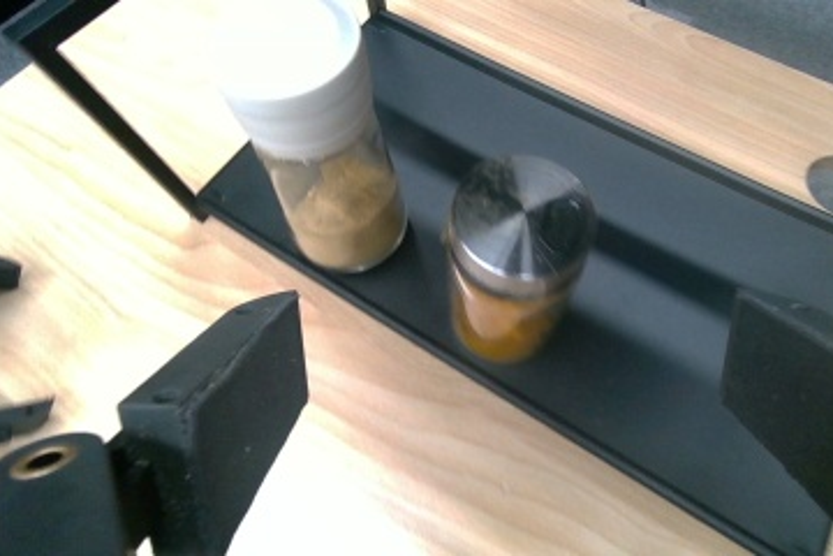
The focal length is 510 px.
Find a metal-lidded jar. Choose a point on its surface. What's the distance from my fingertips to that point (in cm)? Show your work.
Where the fingertips would meet: pixel (504, 307), depth ≈ 11.2 cm
Metal-lidded jar: pixel (514, 255), depth ≈ 18.7 cm
Ahead = object depth − fingertip depth = 18.7 − 11.2 = 7.5 cm
Right of the fingertips ≈ 1.0 cm
Down from the fingertips ≈ -1.5 cm
Distance = √(ahead² + right² + down²) = √(7.5² + 1.0² + (-1.5)²) = 7.7 cm
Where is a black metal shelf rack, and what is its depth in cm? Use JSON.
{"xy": [669, 383], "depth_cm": 28.1}
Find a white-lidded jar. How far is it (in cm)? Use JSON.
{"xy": [318, 149], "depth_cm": 21.0}
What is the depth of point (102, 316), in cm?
30.0
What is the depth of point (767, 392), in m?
0.086
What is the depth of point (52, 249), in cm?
31.6
